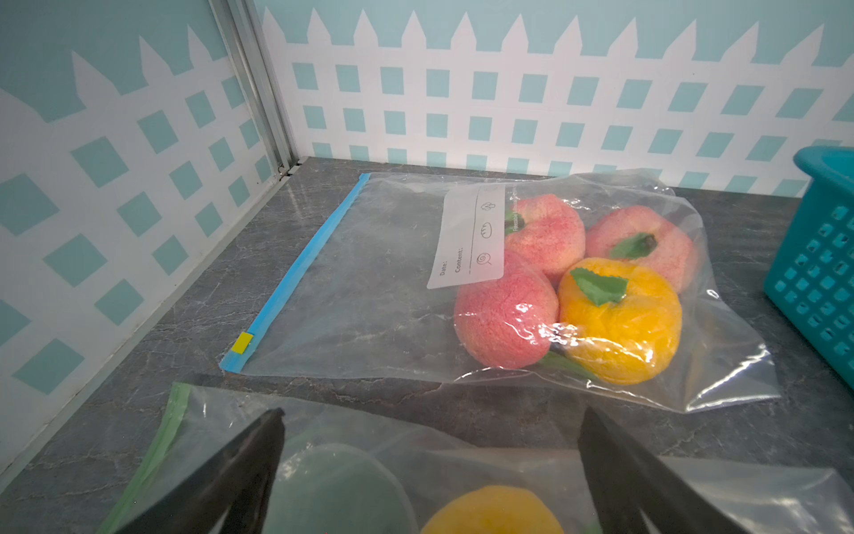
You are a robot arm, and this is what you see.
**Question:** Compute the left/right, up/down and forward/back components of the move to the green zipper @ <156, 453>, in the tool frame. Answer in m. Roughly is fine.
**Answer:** Left by 0.16 m, down by 0.09 m, forward by 0.05 m

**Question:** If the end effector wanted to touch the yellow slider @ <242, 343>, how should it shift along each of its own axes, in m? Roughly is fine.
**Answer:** Left by 0.14 m, down by 0.06 m, forward by 0.11 m

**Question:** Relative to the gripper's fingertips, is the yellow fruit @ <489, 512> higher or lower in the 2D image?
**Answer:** Lower

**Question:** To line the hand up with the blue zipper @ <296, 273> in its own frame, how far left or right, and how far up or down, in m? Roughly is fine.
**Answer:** Left by 0.12 m, down by 0.04 m

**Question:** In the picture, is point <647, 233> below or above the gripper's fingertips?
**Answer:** Above

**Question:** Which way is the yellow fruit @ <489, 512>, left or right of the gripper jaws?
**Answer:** Right

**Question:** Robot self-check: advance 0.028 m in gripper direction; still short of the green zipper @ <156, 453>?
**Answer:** Yes

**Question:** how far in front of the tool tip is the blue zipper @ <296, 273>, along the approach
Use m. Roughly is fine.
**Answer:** 0.17 m

